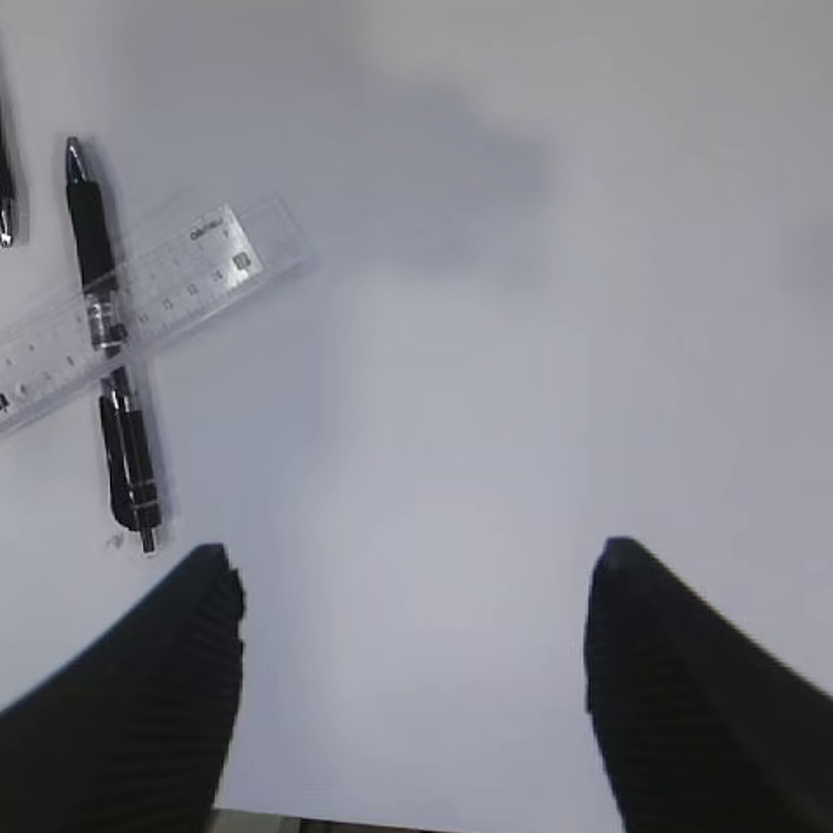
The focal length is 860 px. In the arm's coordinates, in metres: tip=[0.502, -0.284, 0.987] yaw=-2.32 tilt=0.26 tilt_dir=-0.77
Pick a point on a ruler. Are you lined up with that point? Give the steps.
Ruler: pixel (32, 367)
Going straight down, the gripper lands at: (396, 366)
Gap right in the image: about -0.128 m
Gap up in the image: about 0.001 m
Image right, in the arm's axes = (cos(yaw), sin(yaw)) = (cos(-2.32), sin(-2.32)) = (-0.681, -0.732)
Image up, in the arm's axes = (-sin(yaw), cos(yaw)) = (0.732, -0.681)
Move = gap right * image right + gap up * image up = -0.128 * (-0.681, -0.732) + 0.001 * (0.732, -0.681) = (0.088, 0.093) m
Goal = tip + move = (0.502, -0.284) + (0.088, 0.093) = (0.590, -0.191) m
Length of the move = sqrt(0.088^2 + 0.093^2) = 0.128 m
Lined up (within 0.02 m)? 0.128 >= 0.02, so no
